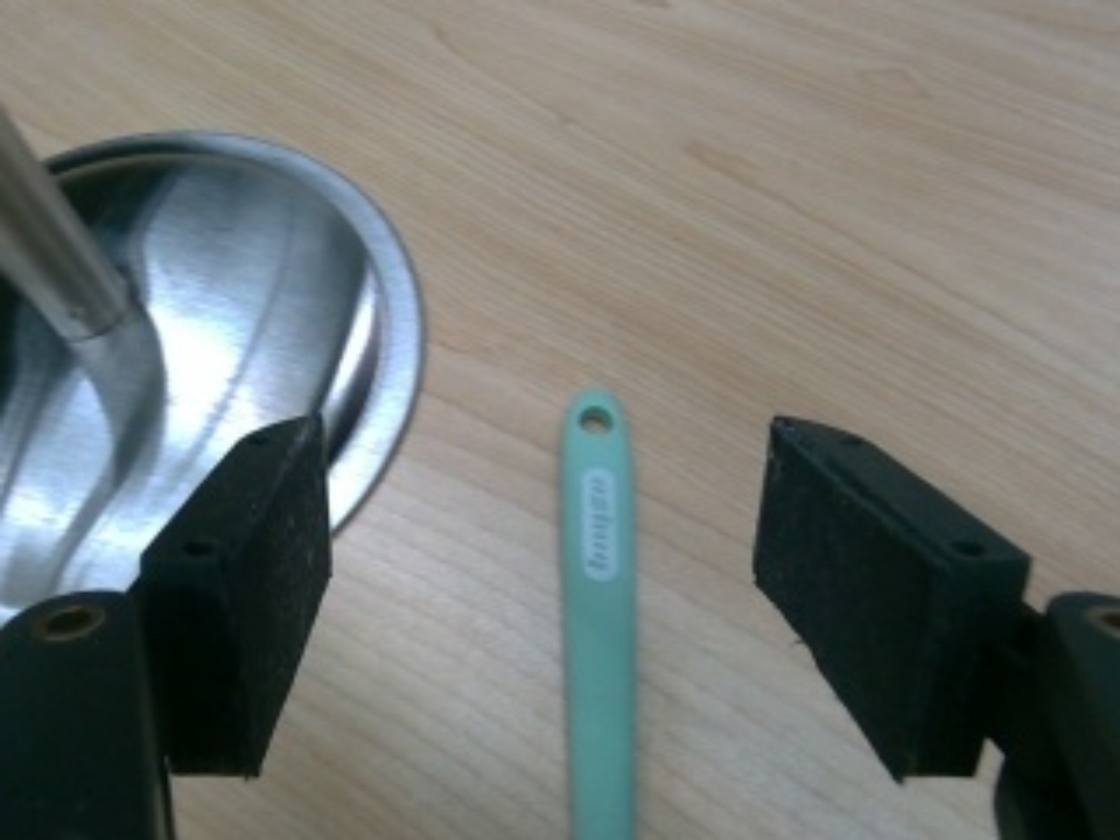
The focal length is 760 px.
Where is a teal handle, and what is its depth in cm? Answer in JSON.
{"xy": [600, 509], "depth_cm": 16.0}
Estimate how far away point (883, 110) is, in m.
0.219
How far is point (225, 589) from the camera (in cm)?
6.8
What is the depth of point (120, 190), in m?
0.211
